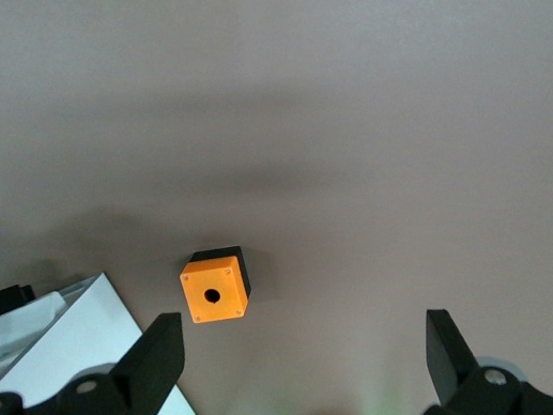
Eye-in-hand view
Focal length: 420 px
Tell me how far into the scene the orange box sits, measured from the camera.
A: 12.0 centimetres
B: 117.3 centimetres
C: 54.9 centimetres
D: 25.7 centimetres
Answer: C
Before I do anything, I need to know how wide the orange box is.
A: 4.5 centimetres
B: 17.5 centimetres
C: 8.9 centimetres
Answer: C
